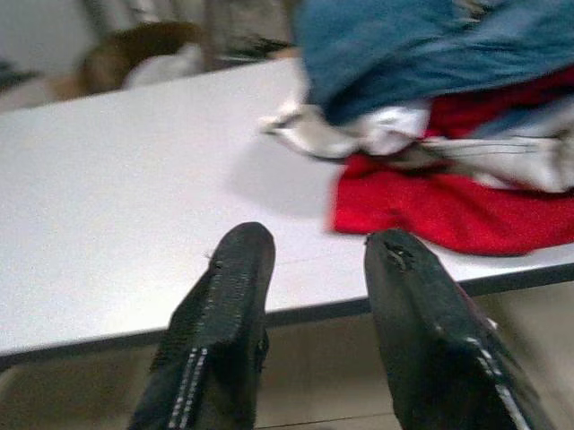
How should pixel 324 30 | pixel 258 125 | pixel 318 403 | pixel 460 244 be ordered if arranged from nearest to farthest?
pixel 460 244 < pixel 324 30 < pixel 258 125 < pixel 318 403

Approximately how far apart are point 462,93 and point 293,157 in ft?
0.592

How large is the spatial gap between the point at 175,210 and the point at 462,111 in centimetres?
26.9

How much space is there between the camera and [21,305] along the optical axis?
0.296 meters

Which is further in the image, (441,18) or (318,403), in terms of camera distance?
(318,403)

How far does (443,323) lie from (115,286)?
288 millimetres

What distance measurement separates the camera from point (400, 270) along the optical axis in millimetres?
73

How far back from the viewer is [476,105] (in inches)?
10.56

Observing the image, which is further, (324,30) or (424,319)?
(324,30)

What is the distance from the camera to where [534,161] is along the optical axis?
0.238m

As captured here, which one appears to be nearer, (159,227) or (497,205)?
(497,205)

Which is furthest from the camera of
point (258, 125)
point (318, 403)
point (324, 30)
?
point (318, 403)

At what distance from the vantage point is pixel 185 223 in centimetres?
34.2

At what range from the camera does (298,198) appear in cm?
33.7

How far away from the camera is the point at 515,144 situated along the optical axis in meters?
0.248

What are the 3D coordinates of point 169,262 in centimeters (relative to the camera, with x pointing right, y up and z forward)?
(-10.0, -4.0, 30.2)

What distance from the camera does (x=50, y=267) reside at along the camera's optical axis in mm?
328

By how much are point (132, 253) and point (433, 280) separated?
0.302 meters

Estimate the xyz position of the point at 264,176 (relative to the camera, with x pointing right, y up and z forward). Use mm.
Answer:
(-27, 40, 382)

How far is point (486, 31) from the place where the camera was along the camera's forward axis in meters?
0.246

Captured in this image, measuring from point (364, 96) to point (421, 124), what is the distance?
49 mm

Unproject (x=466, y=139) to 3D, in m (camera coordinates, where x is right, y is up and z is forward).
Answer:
(0.132, 0.056, 0.272)

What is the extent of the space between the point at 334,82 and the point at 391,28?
58 millimetres
